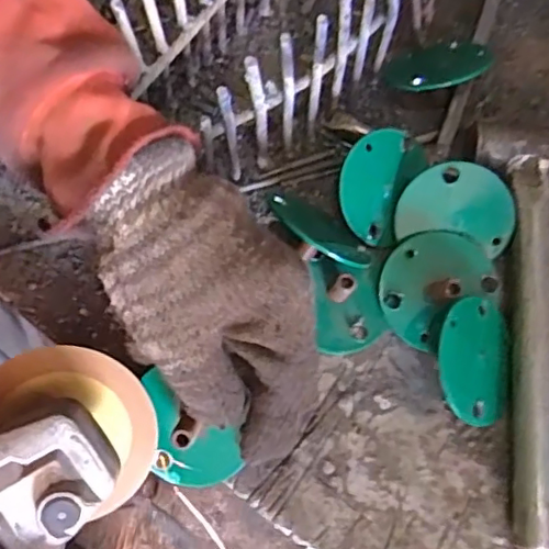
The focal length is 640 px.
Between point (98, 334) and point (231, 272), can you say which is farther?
point (98, 334)

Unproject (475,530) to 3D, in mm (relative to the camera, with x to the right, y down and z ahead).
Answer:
(105, 133, 334)

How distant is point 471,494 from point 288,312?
0.149m

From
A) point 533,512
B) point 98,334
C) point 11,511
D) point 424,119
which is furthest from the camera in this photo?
point 424,119

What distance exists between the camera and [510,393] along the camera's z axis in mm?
355

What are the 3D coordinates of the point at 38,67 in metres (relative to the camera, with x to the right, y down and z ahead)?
(-0.099, -0.087, 0.270)

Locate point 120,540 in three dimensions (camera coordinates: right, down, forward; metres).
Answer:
(-0.261, 0.450, 1.091)

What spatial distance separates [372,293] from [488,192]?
8.8 centimetres

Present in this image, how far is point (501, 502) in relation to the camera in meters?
0.339

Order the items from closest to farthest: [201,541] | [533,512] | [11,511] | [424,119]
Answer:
1. [11,511]
2. [533,512]
3. [424,119]
4. [201,541]

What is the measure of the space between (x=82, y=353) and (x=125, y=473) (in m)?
0.067

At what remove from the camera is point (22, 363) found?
32.8cm

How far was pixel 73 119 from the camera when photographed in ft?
0.911

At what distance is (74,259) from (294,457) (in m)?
0.169

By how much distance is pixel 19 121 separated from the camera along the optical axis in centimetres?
28.1

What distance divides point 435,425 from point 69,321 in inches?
8.31

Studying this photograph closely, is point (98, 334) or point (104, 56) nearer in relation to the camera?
point (104, 56)

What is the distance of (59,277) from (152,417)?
100mm

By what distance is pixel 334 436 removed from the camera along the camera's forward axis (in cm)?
35.2

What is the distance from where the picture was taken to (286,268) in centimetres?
29.0

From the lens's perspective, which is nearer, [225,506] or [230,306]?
[230,306]

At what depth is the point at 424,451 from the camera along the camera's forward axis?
1.149ft

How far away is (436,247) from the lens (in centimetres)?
37.5
